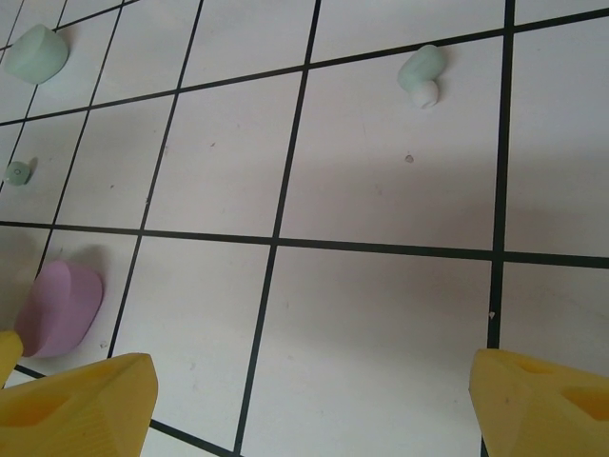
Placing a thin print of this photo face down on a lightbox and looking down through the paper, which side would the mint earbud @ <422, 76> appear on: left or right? left
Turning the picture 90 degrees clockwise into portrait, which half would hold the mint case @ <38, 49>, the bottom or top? top
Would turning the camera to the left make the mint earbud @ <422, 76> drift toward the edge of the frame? yes
